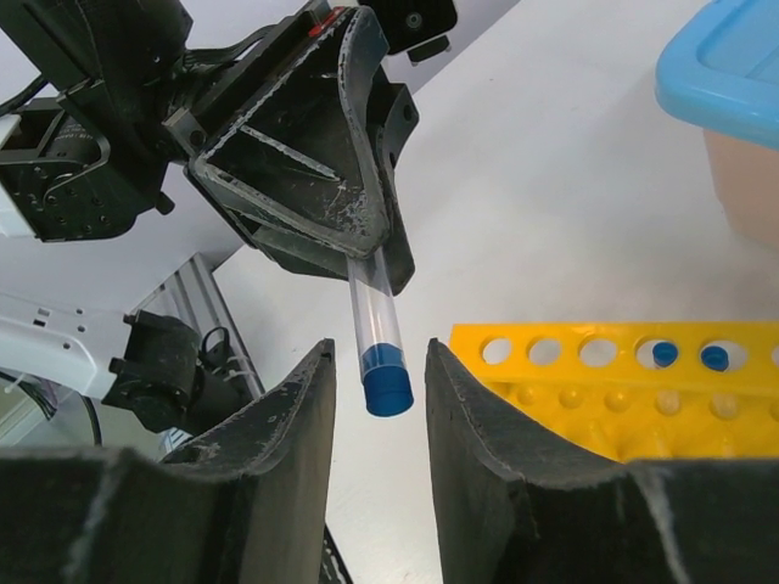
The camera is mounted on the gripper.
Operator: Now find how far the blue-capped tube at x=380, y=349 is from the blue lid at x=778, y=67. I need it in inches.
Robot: 11.6
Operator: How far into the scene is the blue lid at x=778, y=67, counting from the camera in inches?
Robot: 11.2
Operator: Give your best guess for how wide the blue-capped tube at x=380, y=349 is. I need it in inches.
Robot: 0.5
